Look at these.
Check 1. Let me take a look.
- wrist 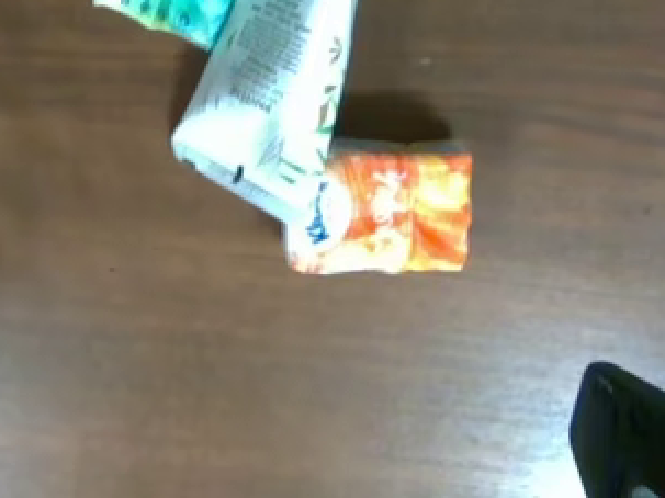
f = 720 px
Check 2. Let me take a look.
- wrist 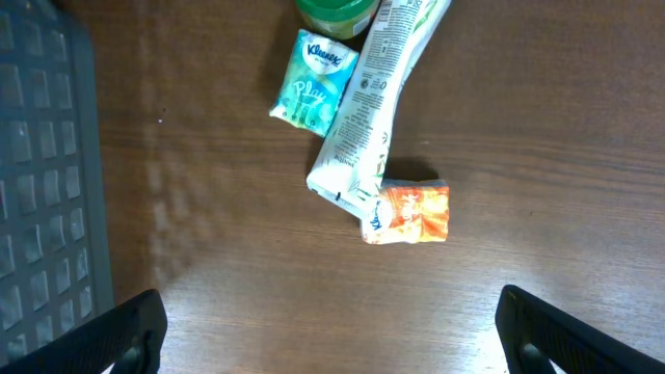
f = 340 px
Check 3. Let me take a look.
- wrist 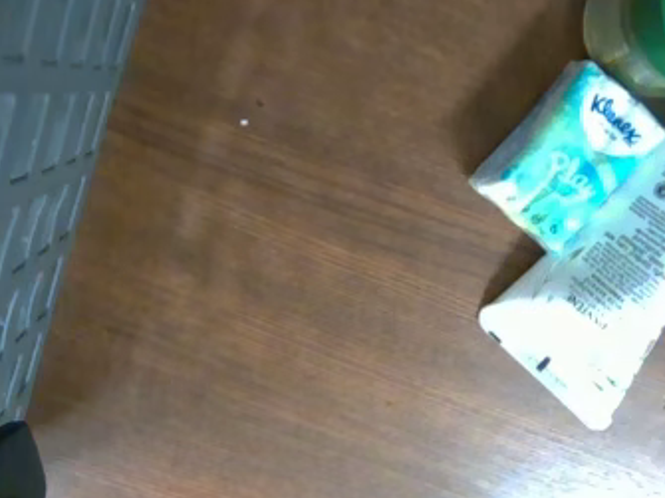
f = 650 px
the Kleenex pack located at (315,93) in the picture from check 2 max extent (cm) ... 8
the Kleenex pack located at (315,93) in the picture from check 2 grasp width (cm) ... 5
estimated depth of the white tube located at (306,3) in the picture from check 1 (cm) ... 26
